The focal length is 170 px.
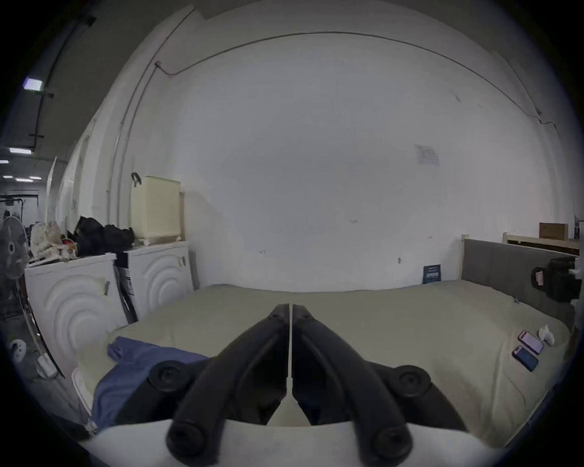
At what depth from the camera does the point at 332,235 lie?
1.129 metres

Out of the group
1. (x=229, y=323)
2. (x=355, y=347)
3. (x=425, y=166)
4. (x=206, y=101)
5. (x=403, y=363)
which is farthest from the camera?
(x=206, y=101)

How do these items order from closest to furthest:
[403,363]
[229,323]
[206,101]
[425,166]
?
1. [403,363]
2. [229,323]
3. [425,166]
4. [206,101]

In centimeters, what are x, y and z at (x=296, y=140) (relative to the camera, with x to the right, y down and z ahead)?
(3.1, -67.4, 112.2)

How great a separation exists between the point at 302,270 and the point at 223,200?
30.98 inches

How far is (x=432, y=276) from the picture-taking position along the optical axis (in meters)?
1.009

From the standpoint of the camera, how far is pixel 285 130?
1.127 metres

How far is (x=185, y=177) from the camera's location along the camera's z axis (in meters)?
1.278

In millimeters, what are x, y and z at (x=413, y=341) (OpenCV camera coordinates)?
(448, 397, 454)

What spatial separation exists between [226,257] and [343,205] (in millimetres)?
941

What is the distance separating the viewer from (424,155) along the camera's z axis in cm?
99.0

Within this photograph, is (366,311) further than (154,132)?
No

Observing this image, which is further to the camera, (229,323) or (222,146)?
(222,146)

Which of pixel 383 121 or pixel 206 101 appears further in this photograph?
pixel 206 101

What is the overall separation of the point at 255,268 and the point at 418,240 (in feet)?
3.998

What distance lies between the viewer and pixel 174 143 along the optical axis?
1272 mm

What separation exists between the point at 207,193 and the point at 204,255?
50.4 cm

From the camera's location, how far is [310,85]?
1067 mm

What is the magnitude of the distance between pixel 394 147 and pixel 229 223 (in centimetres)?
135.9

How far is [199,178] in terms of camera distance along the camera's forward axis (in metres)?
1.257

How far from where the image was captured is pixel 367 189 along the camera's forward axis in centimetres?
107.8

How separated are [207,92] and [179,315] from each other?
189.6cm

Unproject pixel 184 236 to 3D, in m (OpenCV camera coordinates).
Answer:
(-0.937, 0.016, 1.311)
